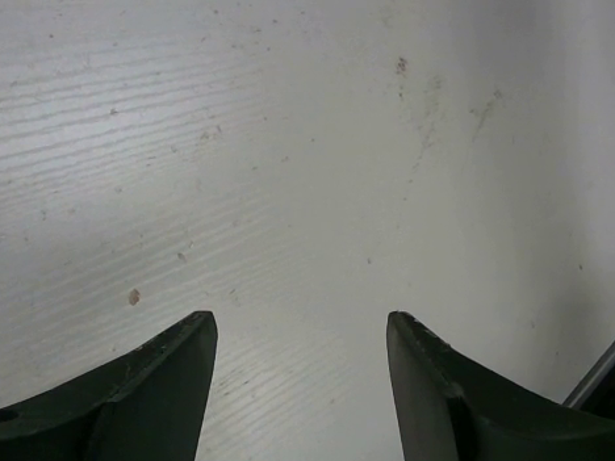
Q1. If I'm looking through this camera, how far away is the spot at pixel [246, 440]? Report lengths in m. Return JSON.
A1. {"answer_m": 0.216}

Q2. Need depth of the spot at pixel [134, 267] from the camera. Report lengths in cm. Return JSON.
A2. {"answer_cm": 19.5}

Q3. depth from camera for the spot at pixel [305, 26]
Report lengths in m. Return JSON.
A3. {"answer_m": 0.258}

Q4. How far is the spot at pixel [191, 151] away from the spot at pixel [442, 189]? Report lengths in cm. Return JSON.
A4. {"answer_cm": 16.4}

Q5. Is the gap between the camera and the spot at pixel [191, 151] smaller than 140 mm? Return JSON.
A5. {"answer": false}

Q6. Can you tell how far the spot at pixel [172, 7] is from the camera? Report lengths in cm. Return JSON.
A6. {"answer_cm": 21.5}

